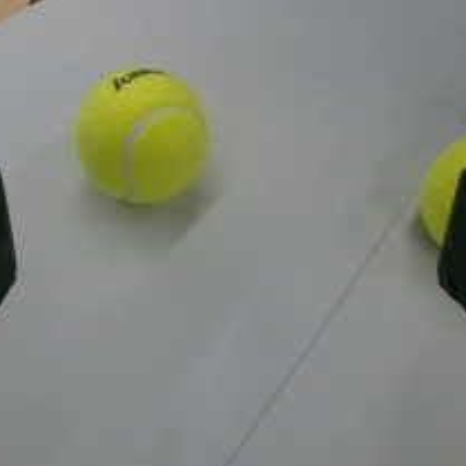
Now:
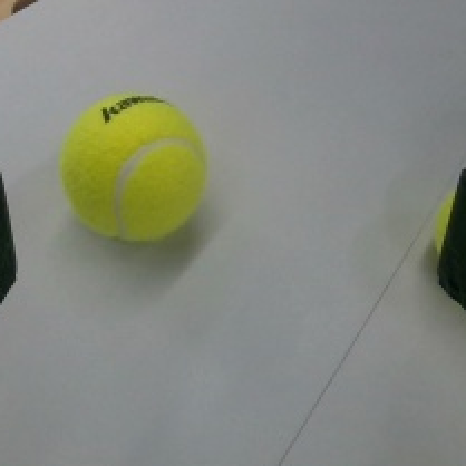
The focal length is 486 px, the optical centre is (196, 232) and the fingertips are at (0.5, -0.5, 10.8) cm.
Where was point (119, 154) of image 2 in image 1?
[128, 119]
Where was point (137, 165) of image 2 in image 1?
[144, 128]
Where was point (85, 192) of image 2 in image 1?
[98, 154]
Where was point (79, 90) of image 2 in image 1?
[92, 70]
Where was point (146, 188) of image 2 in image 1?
[152, 149]
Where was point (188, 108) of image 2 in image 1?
[191, 82]
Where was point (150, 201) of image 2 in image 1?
[156, 162]
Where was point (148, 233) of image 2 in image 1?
[153, 194]
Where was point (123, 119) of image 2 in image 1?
[132, 88]
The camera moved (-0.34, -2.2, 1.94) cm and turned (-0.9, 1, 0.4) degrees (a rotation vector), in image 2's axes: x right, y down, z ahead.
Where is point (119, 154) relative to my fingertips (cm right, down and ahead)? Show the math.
Same point in image 1: (128, 119)
Lens distortion: small
Without the rotation = (128, 119) rotated by (0.9, -1, -0.4) degrees = (118, 111)
Disparity in y = 111 − 154 = -43 px
Pixels from centre = 111 − 232 = -121 px
Depth = (focal length × move down − pixels from centre × move ahead) ÷ disparity = (486 × (-2.2) − (-121) × 1.94) ÷ (-43) = (-1069.2 − (-234.74)) ÷ (-43) = -834.46 ÷ (-43) = 19.4 cm
Right of the camera = (x − centre x) × depth ÷ focal length = (119 − 196) × 19.4 ÷ 486 = -3.1 cm
Down from the camera = (y − centre y) × depth ÷ focal length = (154 − 232) × 19.4 ÷ 486 = -3.1 cm
Offset = (right, down, depth) − fingertips = (-3.1, -3.1, 19.4) − (0.5, -0.5, 10.8) = (-3.6, -2.6, 8.6) cm
Would closing now pinch that exact spot? no
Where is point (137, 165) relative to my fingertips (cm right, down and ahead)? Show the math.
Same point in image 1: (144, 128)
Lens distortion: small
Without the rotation = (144, 128) rotated by (0.9, -1, -0.4) degrees = (134, 120)
Disparity in y = 120 − 165 = -45 px
Pixels from centre = 120 − 232 = -112 px
Depth = (focal length × move down − pixels from centre × move ahead) ÷ disparity = (486 × (-2.2) − (-112) × 1.94) ÷ (-45) = (-1069.2 − (-217.28)) ÷ (-45) = -851.92 ÷ (-45) = 18.9 cm
Right of the camera = (x − centre x) × depth ÷ focal length = (137 − 196) × 18.9 ÷ 486 = -2.3 cm
Down from the camera = (y − centre y) × depth ÷ focal length = (165 − 232) × 18.9 ÷ 486 = -2.6 cm
Offset = (right, down, depth) − fingertips = (-2.3, -2.6, 18.9) − (0.5, -0.5, 10.8) = (-2.8, -2.1, 8.1) cm
Would closing now pinch that exact spot? no
